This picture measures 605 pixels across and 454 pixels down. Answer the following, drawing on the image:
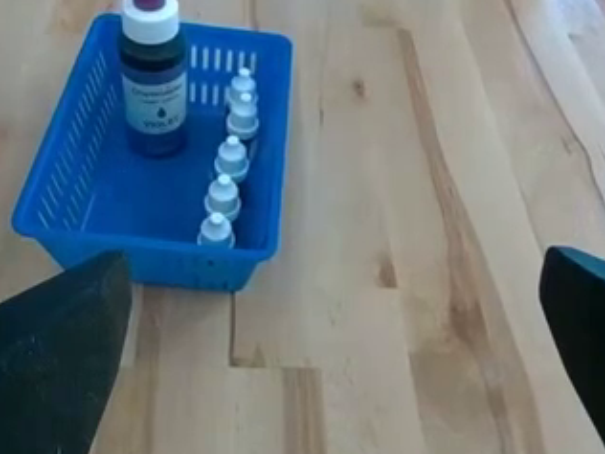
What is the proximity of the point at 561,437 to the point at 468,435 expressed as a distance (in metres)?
0.046

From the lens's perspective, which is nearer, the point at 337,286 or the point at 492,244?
the point at 337,286

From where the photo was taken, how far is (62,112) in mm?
299

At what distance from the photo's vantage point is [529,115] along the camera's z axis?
42.8 centimetres

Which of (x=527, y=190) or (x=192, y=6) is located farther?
(x=192, y=6)

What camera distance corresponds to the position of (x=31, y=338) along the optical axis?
0.074m

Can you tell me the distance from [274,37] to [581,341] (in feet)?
0.943

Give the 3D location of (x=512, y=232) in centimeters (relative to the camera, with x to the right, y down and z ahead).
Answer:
(12.2, 0.3, 36.8)

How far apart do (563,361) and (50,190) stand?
0.800 feet

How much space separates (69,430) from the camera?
8.6 centimetres

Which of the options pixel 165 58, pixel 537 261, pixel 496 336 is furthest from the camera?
pixel 537 261

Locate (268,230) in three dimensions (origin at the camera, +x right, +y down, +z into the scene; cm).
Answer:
(-1.5, 0.1, 27.5)

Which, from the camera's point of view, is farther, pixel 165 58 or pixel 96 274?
pixel 165 58

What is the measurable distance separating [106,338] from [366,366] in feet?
0.740

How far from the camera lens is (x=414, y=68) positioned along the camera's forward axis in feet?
1.450

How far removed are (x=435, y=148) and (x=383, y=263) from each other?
0.098 meters

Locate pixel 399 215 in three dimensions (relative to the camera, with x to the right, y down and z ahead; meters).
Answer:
(0.056, -0.007, 0.363)

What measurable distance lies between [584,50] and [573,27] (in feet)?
0.098

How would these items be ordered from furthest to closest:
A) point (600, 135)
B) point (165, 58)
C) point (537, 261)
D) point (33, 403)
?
point (600, 135)
point (537, 261)
point (165, 58)
point (33, 403)

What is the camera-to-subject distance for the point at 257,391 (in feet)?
0.964

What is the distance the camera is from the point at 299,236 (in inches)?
13.63

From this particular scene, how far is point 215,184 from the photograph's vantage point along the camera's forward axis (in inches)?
11.97

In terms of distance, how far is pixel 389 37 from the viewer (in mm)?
459
